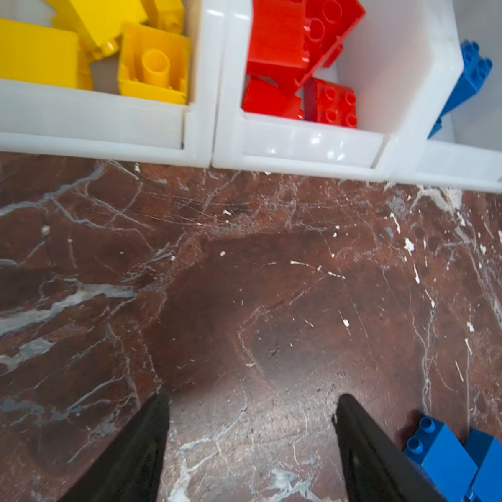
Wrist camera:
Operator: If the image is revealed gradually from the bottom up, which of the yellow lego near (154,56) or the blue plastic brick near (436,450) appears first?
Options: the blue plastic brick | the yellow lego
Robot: the blue plastic brick
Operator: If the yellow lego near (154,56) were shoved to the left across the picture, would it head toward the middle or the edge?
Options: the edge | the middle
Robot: the edge
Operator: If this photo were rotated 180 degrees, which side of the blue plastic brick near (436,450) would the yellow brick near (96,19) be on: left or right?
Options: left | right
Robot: right
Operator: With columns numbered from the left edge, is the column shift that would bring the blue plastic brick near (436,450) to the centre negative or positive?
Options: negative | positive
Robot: negative
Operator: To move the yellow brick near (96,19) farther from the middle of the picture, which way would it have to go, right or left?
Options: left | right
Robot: left
